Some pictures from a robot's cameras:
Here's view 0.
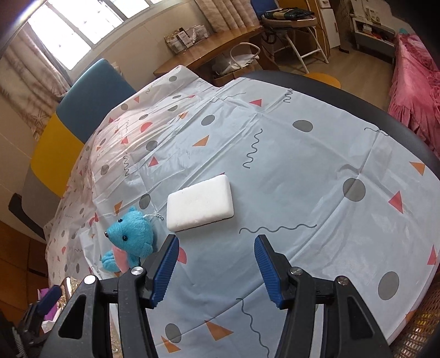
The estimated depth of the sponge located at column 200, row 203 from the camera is 21.7 centimeters.
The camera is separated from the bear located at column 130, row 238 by 21.2 centimeters.
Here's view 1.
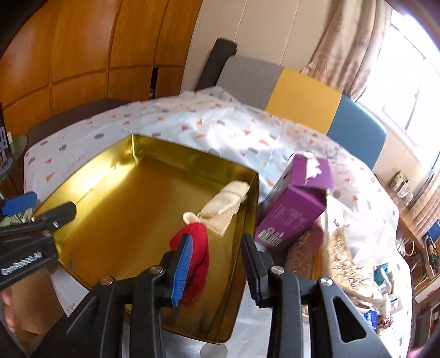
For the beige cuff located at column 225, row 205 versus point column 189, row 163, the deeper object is point column 189, row 163.
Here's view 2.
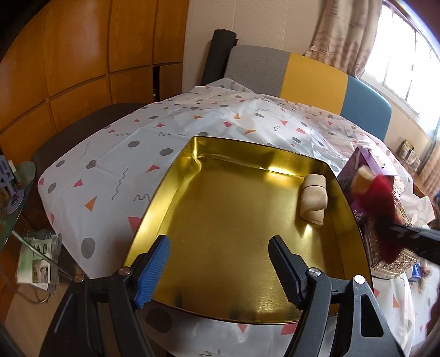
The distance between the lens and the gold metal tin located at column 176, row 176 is 25.3 centimeters.
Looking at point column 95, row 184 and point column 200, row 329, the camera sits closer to point column 200, row 329.
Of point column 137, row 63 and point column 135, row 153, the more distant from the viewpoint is point column 137, row 63.
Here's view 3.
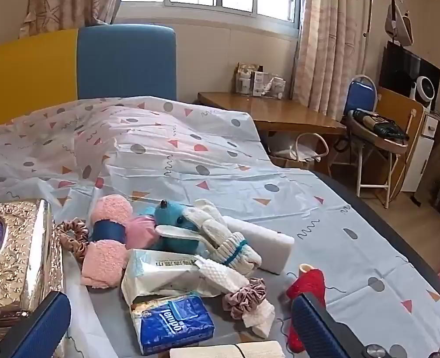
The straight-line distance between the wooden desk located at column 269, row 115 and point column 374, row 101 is 125.1 centimeters.
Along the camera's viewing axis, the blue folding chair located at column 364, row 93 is 163.6 centimeters out.
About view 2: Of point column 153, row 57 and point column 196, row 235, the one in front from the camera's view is point column 196, row 235.
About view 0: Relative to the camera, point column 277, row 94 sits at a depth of 26.5 centimeters.
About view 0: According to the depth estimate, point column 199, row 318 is 16.4 centimeters from the camera.
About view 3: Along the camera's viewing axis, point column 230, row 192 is 50.4 centimeters out.
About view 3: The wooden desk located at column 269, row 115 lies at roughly 101.8 centimeters from the camera.
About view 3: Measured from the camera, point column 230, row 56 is 133.0 centimeters away.
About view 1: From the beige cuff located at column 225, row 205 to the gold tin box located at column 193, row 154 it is 12.9 centimeters.
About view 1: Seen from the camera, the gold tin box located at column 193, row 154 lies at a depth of 31.9 centimeters.
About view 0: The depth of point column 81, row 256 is 34.0 centimeters.
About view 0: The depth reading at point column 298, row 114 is 22.5 centimeters.
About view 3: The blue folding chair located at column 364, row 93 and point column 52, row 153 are 186.4 centimeters apart.
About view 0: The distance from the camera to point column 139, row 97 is 51.3 centimeters.
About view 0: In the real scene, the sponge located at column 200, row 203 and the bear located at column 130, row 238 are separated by 11.3 centimeters, point to point.
